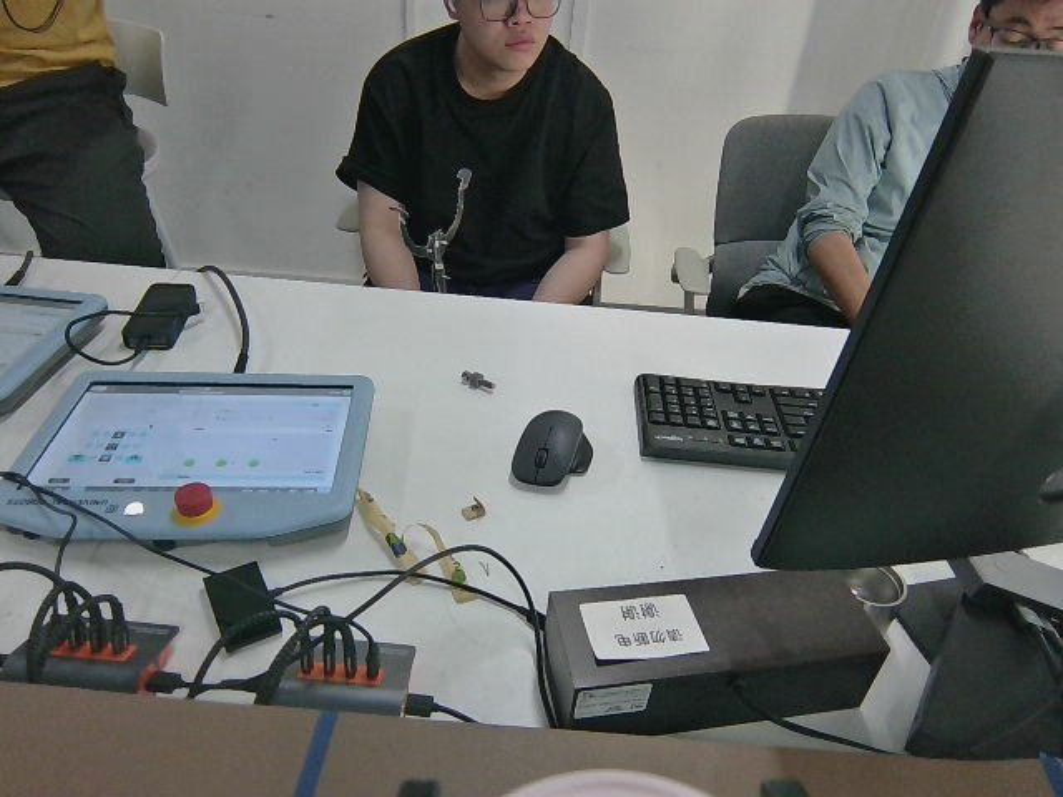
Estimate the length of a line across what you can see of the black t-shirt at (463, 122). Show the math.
Physical span ≈ 45.2 cm
Endpoints: (386, 55), (590, 233)
Span in the image = √((590 - 386)² + (233 - 55)²) = 271 px
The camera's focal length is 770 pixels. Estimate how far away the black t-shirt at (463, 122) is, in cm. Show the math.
Distance = focal length · physical span / span in the image = 770 · 45.2 / 271 = 128.4 cm
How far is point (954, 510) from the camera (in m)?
0.48
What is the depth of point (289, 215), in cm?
231.9
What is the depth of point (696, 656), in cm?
51.3
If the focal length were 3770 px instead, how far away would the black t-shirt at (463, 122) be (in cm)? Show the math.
Distance = focal length · physical span / span in the image = 3770 · 45.2 / 271 = 628.8 cm
